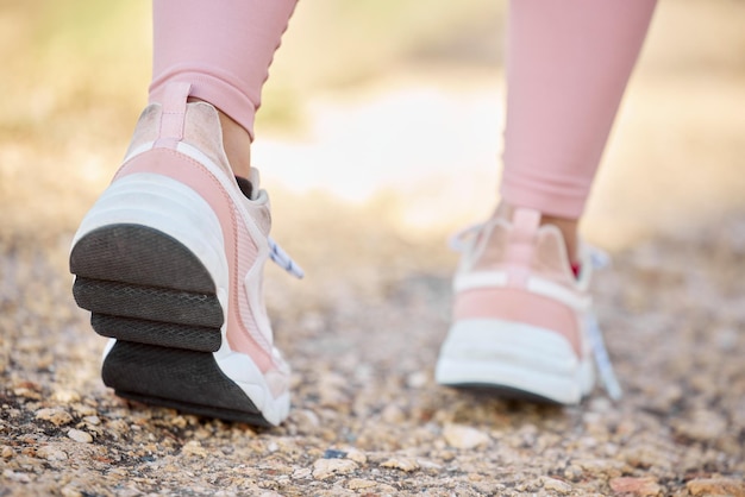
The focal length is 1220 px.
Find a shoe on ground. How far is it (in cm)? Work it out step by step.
Pixel: (182, 274)
Opposite edges: (154, 105), (211, 416)
Span in the image = sqrt((211 - 154)**2 + (416 - 105)**2) = 316 px
Actual span ~ 16.6 cm
Distance = focal length * actual span / span in the image = 1220 * 16.6 / 316 = 64.1 cm
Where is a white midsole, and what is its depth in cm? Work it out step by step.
Pixel: (201, 241)
Opposite edges: (132, 175), (285, 415)
Span in the image = sqrt((285 - 132)**2 + (415 - 175)**2) = 285 px
Actual span ~ 14.5 cm
Distance = focal length * actual span / span in the image = 1220 * 14.5 / 285 = 62.1 cm
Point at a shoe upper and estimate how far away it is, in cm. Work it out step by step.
Pixel: (238, 214)
Opposite edges: (167, 93), (286, 388)
Span in the image = sqrt((286 - 167)**2 + (388 - 93)**2) = 318 px
Actual span ~ 16.9 cm
Distance = focal length * actual span / span in the image = 1220 * 16.9 / 318 = 64.8 cm
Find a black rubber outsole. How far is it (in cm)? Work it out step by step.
Pixel: (156, 321)
Opposite edges: (99, 228), (223, 419)
Span in the image = sqrt((223 - 99)**2 + (419 - 228)**2) = 228 px
Actual span ~ 11.6 cm
Distance = focal length * actual span / span in the image = 1220 * 11.6 / 228 = 62.1 cm
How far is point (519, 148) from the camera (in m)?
0.78
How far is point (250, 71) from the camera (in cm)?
66.2
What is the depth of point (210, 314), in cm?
62.0
